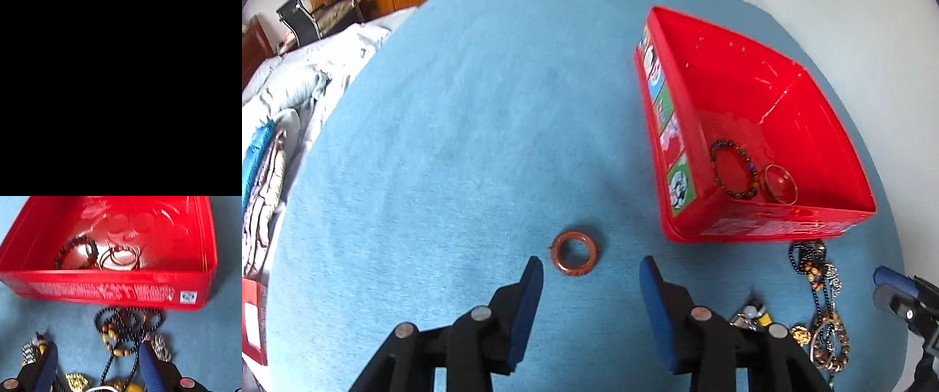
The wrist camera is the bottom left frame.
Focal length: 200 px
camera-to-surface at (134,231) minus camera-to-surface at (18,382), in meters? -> approx. 0.188 meters
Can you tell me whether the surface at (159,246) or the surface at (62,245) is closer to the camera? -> the surface at (159,246)
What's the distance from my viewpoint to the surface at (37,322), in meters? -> approx. 0.219 meters
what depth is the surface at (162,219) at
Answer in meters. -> approx. 0.250 meters
